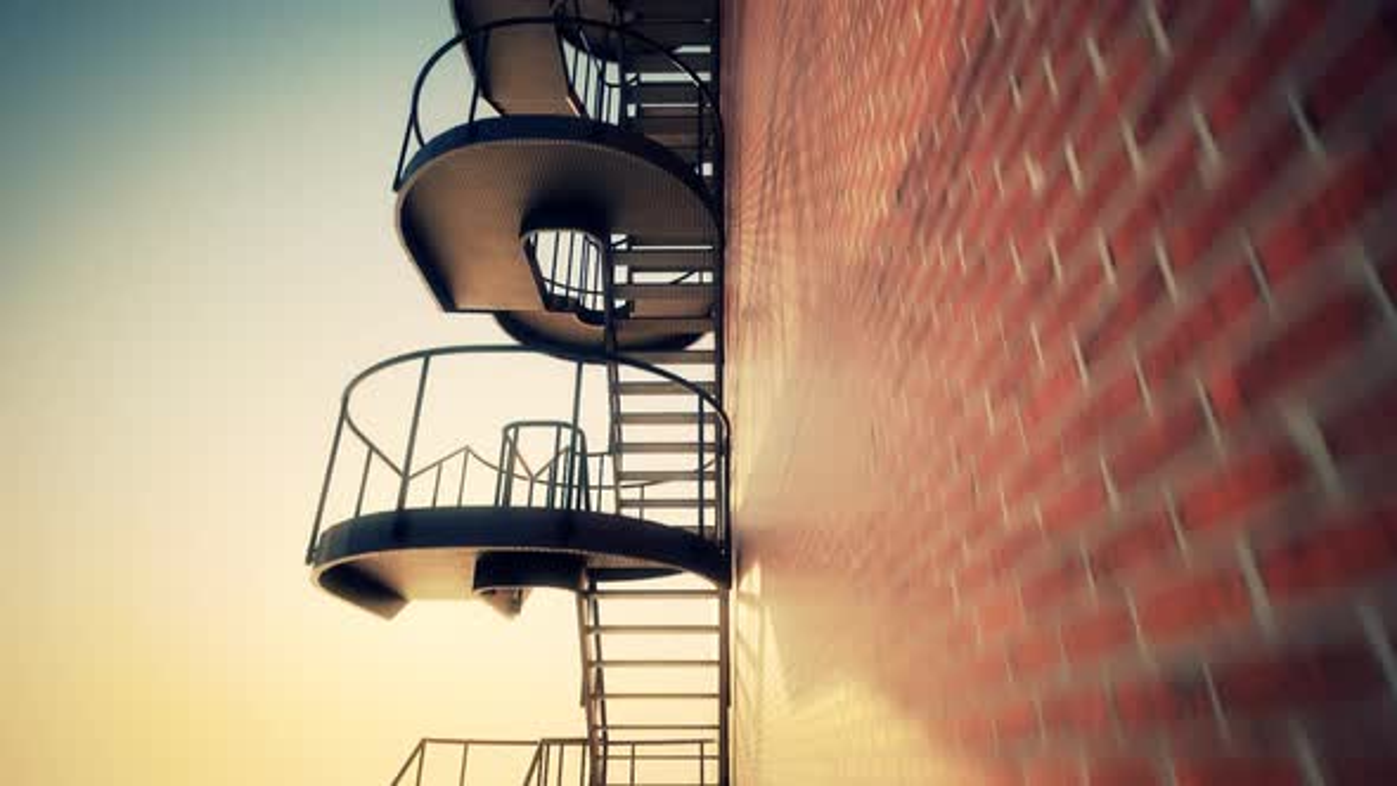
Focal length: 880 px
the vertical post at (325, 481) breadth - 0.04 metres.
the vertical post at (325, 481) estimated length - 0.92 metres.
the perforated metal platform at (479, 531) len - 2.21 metres.
